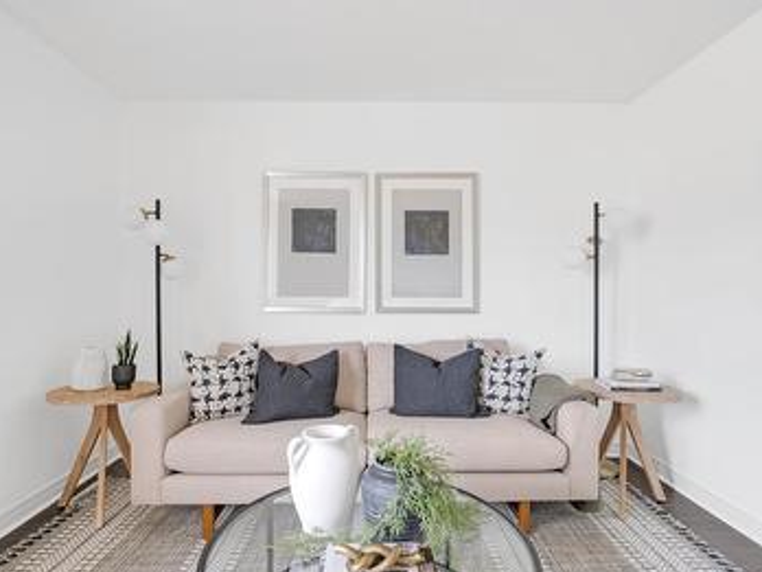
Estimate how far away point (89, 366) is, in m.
2.609
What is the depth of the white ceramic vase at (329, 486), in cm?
155.4
